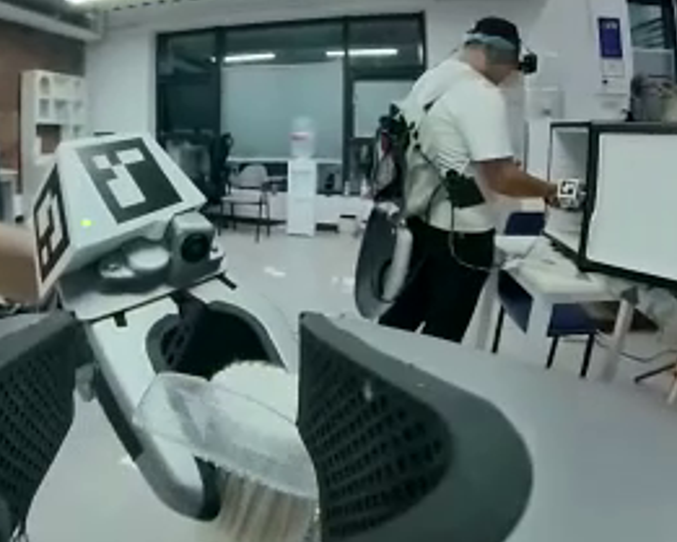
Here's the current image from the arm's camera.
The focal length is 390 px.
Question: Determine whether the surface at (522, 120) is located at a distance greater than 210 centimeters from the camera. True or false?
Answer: true

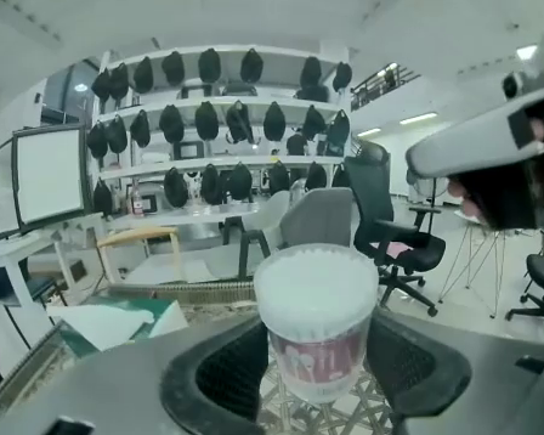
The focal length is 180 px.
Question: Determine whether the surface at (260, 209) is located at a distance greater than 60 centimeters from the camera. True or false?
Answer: true

